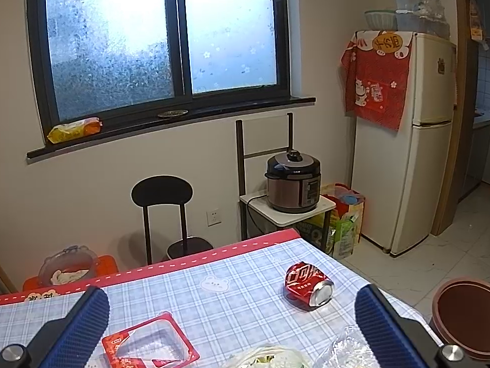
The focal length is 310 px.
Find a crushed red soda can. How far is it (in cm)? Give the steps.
Pixel: (308, 285)
Edges: (286, 272), (331, 298)
Size in the image = sqrt((331 - 286)^2 + (298 - 272)^2) = 52 px
Actual size ≈ 10.8 cm
Depth = focal length * actual size / size in the image = 310 * 10.8 / 52 = 64.4 cm
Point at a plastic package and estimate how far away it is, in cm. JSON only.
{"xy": [347, 355], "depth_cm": 47.8}
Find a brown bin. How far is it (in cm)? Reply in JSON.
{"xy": [472, 315], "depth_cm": 61.3}
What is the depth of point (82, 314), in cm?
9.1
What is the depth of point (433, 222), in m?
1.933
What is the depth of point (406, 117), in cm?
145.6
